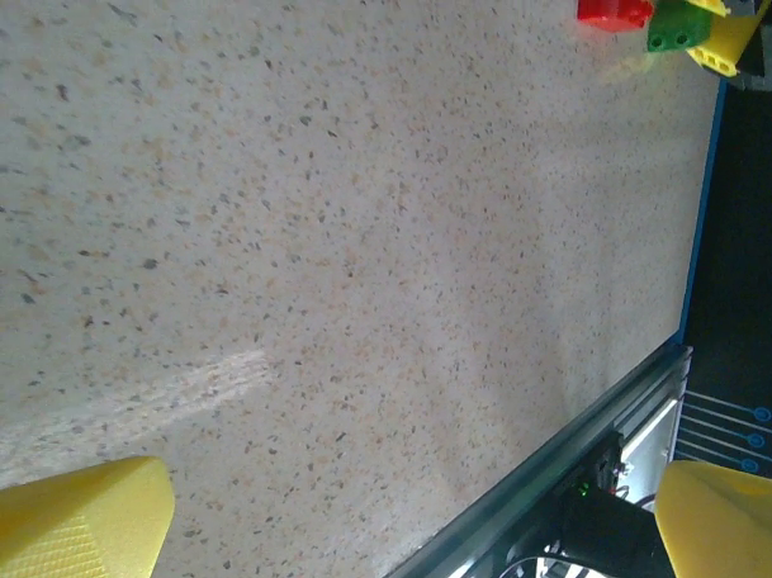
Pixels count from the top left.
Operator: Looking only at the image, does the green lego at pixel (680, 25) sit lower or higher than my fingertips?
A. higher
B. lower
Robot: A
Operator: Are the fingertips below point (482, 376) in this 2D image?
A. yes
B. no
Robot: A
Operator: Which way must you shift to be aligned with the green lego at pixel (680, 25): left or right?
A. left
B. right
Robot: B
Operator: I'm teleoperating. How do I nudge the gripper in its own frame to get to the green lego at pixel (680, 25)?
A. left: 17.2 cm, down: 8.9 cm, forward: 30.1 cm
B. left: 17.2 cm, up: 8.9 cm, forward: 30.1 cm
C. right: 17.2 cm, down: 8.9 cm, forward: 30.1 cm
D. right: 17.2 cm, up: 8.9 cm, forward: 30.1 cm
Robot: D
